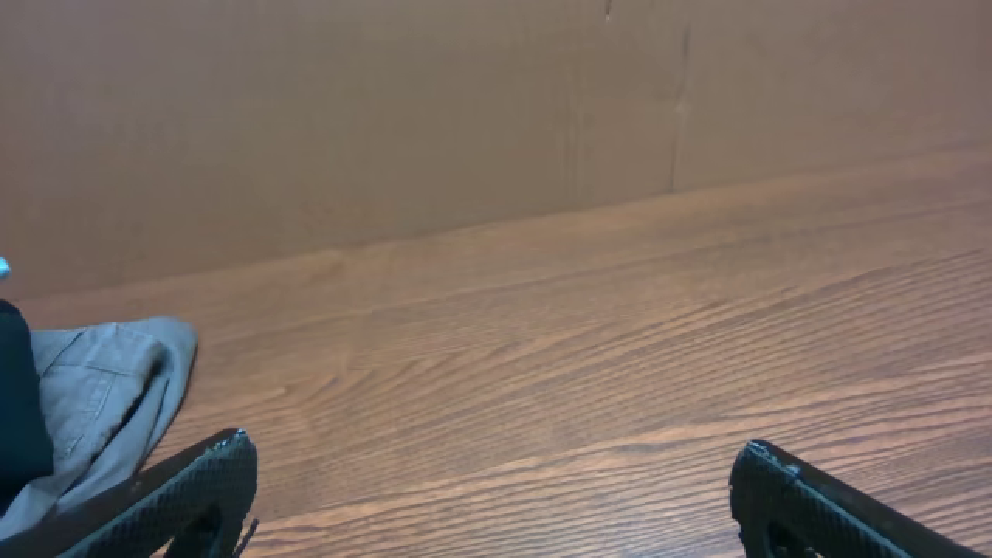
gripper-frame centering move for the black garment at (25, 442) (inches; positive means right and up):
-10, -5
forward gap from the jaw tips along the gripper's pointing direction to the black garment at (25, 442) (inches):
5
